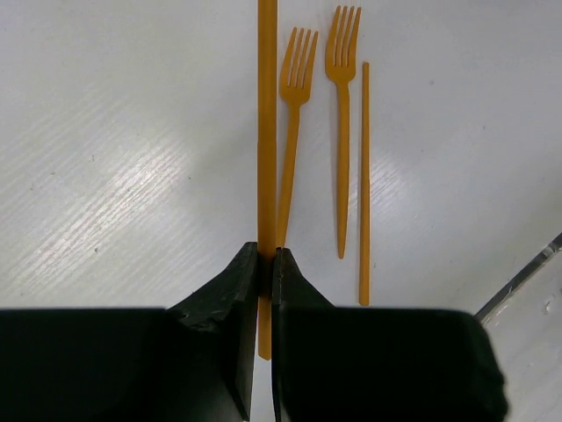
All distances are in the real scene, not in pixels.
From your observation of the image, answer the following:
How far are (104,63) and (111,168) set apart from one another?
64 millimetres

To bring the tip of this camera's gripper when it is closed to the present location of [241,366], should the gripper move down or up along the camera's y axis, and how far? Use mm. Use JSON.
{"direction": "down", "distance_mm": 23}

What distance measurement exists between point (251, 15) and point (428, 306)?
0.270 m

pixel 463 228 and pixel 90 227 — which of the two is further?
pixel 463 228

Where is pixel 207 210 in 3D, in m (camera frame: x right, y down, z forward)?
(-0.051, -0.003, 0.242)

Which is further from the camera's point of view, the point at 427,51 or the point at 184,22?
the point at 427,51

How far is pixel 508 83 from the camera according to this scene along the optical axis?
0.920 ft

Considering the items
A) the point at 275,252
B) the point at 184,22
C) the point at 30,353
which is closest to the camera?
the point at 30,353

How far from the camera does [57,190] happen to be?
0.716ft

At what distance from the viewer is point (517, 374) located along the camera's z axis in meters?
0.335

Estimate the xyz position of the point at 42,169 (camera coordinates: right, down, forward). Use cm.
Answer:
(-15.0, -2.8, 21.4)

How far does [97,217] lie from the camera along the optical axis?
226 millimetres

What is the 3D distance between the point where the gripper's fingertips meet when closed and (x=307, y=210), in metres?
0.115

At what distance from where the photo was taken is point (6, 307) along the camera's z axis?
23.0 centimetres

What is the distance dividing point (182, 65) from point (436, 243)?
241mm

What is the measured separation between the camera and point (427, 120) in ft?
0.883

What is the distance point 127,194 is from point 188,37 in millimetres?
109

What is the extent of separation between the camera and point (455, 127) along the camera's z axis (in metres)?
0.276

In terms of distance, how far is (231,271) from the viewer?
110 mm

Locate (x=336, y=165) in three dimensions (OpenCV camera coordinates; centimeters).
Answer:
(4.2, -3.6, 25.8)

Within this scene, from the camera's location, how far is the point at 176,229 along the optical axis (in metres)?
0.239

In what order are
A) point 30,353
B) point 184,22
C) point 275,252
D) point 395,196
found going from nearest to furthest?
point 30,353 < point 275,252 < point 184,22 < point 395,196

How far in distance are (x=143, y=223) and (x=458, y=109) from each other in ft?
0.838

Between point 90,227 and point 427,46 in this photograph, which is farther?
point 427,46

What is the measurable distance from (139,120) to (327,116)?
12.9 cm

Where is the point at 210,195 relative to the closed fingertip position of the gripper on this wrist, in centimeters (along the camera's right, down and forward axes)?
(-4.3, -3.0, 9.1)

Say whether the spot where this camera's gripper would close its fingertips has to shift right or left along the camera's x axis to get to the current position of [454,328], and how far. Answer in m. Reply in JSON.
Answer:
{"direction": "right", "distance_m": 0.023}
